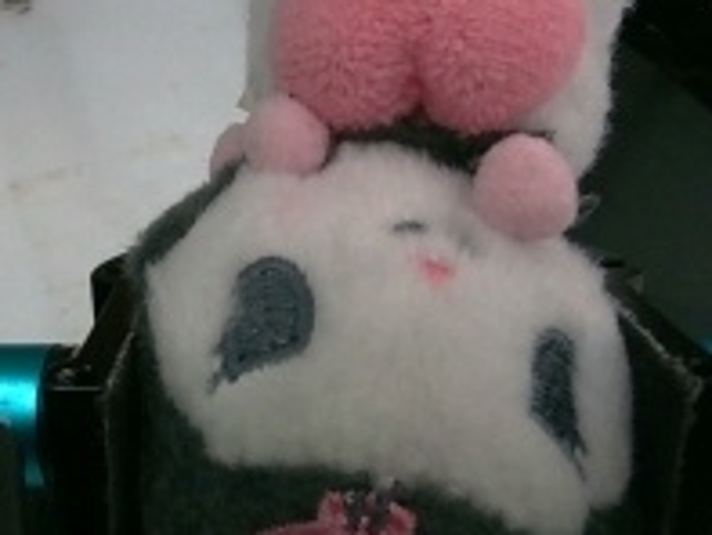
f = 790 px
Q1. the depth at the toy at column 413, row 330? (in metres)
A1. About 0.059 metres.

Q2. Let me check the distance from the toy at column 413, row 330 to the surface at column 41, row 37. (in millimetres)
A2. About 380 millimetres.

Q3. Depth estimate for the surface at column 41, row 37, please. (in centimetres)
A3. About 38.1 centimetres.

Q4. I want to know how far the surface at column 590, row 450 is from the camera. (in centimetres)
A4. About 6.4 centimetres.

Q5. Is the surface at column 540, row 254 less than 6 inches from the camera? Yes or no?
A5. Yes.

